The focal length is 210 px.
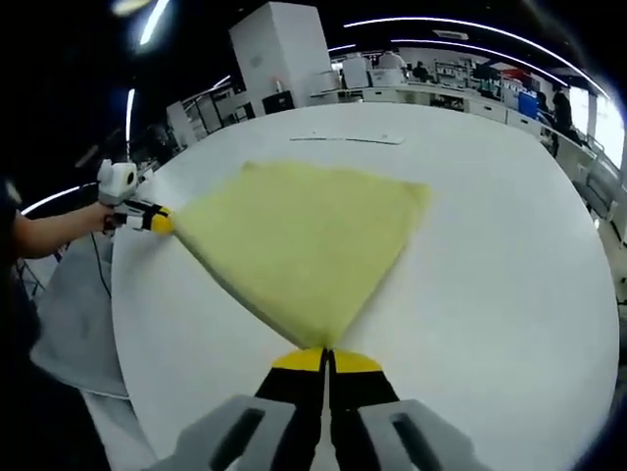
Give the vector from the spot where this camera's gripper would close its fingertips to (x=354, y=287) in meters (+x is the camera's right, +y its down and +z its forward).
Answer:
(0.011, -0.029, 0.023)

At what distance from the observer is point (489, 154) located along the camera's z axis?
28.5 cm

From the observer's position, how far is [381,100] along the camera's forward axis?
1.77m

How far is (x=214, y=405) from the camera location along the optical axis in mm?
109

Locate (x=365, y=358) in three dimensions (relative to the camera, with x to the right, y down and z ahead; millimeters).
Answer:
(22, 55, 94)

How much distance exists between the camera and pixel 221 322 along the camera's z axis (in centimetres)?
16.2

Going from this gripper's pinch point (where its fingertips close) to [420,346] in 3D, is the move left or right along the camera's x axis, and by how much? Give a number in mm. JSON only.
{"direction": "right", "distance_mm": 55}

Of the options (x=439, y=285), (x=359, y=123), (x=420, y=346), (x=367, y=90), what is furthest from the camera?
(x=367, y=90)

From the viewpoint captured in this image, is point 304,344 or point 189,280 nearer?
point 304,344

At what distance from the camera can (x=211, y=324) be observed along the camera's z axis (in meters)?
0.16

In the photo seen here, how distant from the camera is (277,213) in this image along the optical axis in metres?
0.23

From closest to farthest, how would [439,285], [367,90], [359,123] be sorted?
[439,285]
[359,123]
[367,90]

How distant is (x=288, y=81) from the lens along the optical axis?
2.00 meters

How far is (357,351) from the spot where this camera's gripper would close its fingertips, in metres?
0.02

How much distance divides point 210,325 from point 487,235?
0.946 ft

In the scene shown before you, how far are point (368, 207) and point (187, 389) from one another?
25.2 cm

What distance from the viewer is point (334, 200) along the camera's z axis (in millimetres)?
231

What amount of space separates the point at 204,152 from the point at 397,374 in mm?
1065

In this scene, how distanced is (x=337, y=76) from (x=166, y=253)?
281.4 cm

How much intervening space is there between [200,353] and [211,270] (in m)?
0.10

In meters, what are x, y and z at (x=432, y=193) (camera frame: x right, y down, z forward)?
(0.137, -0.073, 0.227)

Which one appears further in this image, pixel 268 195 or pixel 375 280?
pixel 268 195

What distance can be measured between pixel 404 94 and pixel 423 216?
8.439ft

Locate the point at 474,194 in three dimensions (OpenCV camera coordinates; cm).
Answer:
(19.8, -7.5, 21.1)

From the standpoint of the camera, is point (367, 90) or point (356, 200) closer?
point (356, 200)

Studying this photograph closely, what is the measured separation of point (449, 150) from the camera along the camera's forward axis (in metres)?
0.31

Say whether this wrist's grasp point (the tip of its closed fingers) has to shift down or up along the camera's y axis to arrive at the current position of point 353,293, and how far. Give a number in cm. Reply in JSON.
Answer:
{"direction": "up", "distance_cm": 2.5}
